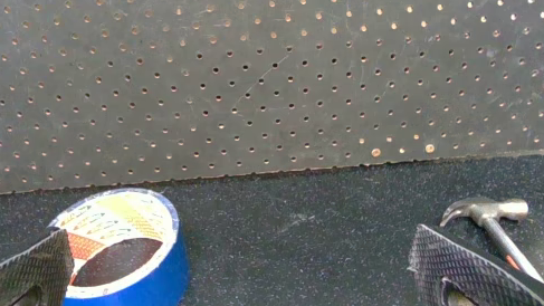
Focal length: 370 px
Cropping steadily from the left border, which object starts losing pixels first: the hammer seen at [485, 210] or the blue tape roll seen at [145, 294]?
the blue tape roll
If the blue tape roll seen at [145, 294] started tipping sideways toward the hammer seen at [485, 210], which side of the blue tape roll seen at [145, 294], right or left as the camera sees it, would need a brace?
right
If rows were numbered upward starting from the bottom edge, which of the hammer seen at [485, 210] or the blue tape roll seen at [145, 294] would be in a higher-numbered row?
the hammer
